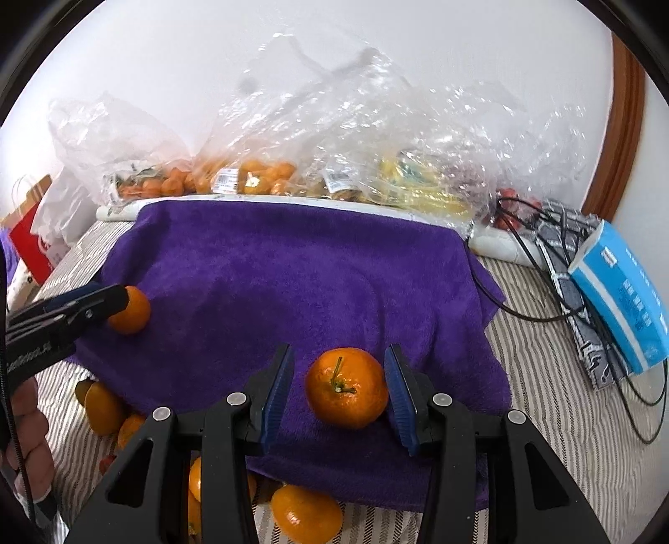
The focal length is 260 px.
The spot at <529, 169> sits 0.249 m from the camera.
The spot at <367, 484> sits 0.083 m from the camera.
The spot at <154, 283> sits 0.205 m from the camera.
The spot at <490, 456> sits 0.061 m from the camera.
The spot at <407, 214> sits 0.233 m from the camera.
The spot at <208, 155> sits 0.332 m from the camera.
